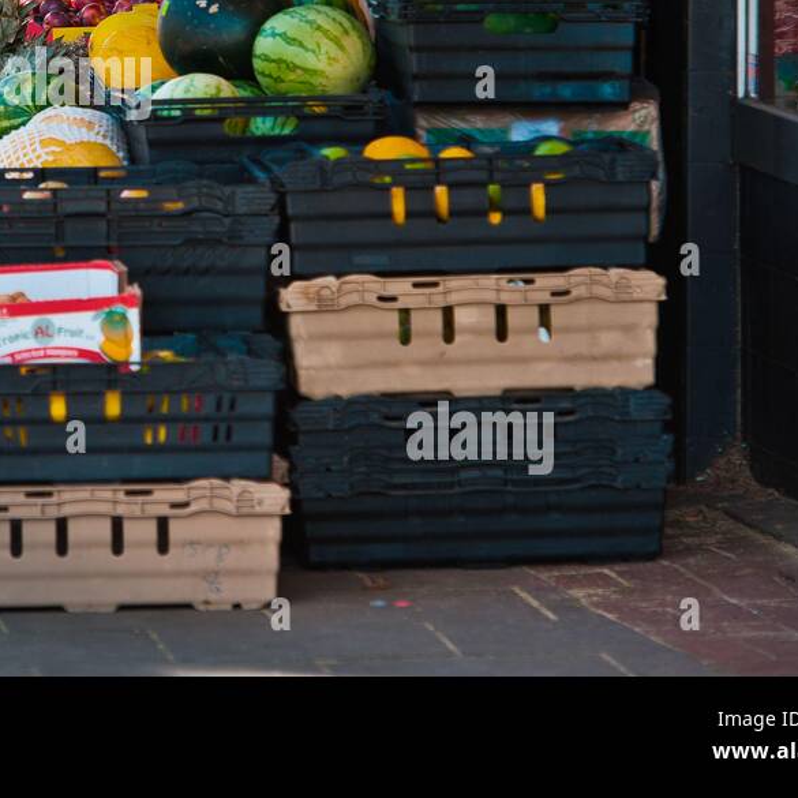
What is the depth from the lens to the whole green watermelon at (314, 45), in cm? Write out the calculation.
Edges: (252, 51), (375, 51)
Actual size parallel to the image plane ≈ 31.0 cm
Apparent size = 375 − 252 = 123 px
Focal length ≈ 4850 px
Distance from the camera = focal length × actual size ÷ apparent size = 4850 × 31.0 ÷ 123 = 1222.4 cm
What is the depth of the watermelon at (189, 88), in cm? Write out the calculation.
Edges: (151, 96), (240, 92)
Actual size parallel to the image plane ≈ 22.6 cm
Apparent size = √((240 − 151)² + (96 − 92)²) = 89 px
Distance from the camera = focal length × actual size ÷ apparent size = 4850 × 22.6 ÷ 89 = 1231.6 cm
